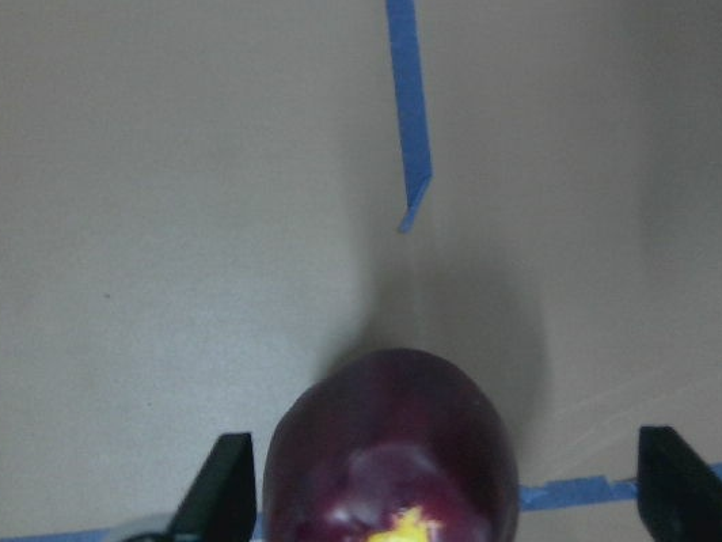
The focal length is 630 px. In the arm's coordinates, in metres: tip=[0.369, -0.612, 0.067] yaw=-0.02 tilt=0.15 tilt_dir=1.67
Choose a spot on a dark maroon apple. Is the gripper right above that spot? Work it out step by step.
Dark maroon apple: pixel (394, 453)
Where the gripper would land: (441, 441)
Error right in the picture ~ -0.012 m
Error up in the picture ~ -0.001 m
Picture right, in the arm's axes = (cos(yaw), sin(yaw)) = (cos(-0.02), sin(-0.02)) = (1.000, -0.020)
Picture up, in the arm's axes = (-sin(yaw), cos(yaw)) = (0.020, 1.000)
Move = error right * picture right + error up * picture up = -0.012 * (1.000, -0.020) + (-0.001) * (0.020, 1.000) = (-0.012, -0.001) m
Target = tip + move = (0.369, -0.612) + (-0.012, -0.001) = (0.357, -0.613) m
Distance to move = sqrt((-0.012)**2 + (-0.001)**2) = 0.012 m
Lined up (within 0.02 m)? 0.012 < 0.02, so yes
